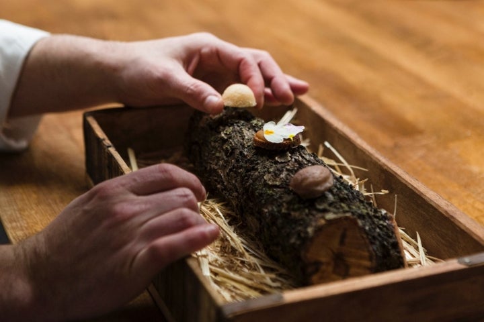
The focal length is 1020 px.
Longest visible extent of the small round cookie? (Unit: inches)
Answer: 1.1 inches
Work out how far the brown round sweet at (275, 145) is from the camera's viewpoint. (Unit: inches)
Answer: 31.7 inches
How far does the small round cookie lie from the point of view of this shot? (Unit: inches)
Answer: 35.2 inches
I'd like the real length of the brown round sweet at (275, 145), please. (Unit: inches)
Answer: 1.4 inches
